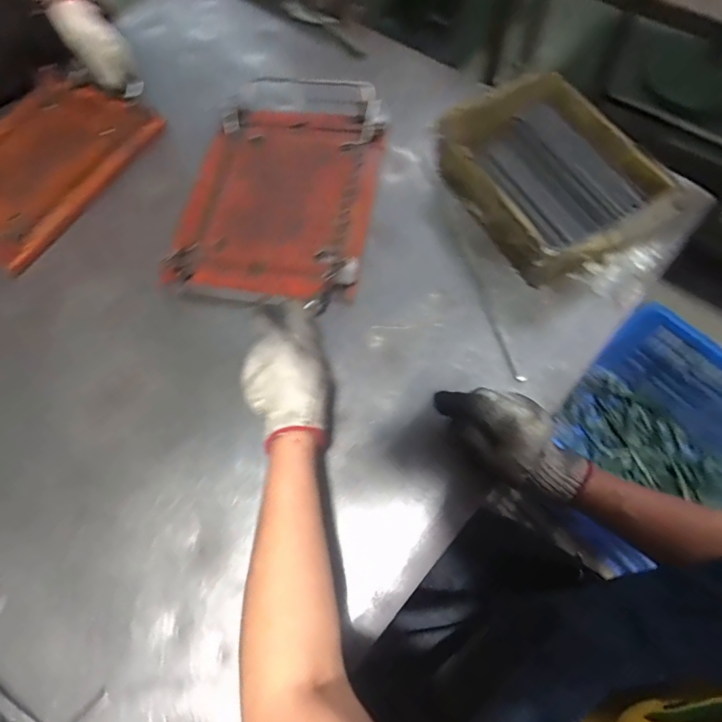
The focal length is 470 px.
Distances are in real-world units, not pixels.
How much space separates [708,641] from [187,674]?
0.408m

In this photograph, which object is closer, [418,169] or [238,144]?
[418,169]

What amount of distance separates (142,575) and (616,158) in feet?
2.279

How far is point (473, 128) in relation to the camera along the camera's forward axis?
0.626 meters

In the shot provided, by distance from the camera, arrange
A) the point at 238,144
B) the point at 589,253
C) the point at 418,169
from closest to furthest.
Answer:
the point at 589,253 < the point at 418,169 < the point at 238,144

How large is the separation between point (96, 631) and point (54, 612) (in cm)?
4.7

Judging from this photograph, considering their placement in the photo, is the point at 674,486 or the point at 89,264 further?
the point at 674,486

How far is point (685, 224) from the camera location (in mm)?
522

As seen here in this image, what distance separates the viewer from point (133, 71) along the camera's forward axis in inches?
28.13

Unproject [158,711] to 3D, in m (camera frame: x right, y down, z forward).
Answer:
(-0.178, 0.309, 0.415)

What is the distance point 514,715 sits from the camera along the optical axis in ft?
0.925

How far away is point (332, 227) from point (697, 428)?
3.289 ft

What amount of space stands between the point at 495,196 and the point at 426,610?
473 mm

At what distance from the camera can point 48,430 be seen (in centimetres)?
52.1

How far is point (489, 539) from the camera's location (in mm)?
567

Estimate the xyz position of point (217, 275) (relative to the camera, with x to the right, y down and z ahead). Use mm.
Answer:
(-181, -108, 595)

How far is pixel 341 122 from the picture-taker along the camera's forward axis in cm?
67.1

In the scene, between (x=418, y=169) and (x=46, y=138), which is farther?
(x=46, y=138)

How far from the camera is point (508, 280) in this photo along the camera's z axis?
0.572 metres

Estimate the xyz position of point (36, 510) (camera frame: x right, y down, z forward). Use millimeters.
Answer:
(-336, 155, 487)

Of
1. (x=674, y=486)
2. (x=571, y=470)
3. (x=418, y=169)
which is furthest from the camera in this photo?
(x=674, y=486)

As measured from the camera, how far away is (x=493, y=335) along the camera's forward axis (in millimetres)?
536

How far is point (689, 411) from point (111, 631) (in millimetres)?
1190
